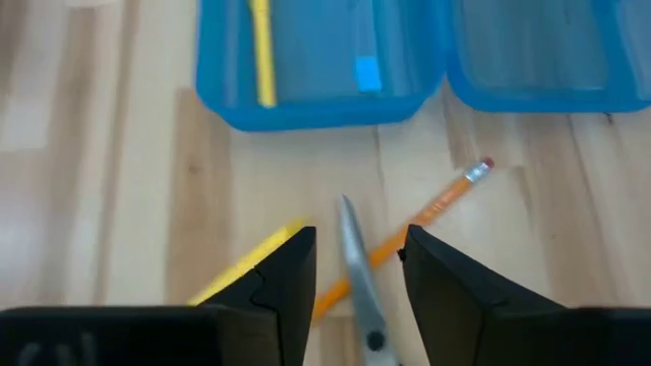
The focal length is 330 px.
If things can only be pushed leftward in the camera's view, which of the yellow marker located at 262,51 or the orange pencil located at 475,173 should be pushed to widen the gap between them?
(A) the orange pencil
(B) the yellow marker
B

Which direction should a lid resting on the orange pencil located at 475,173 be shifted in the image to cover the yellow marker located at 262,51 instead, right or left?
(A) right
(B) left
B

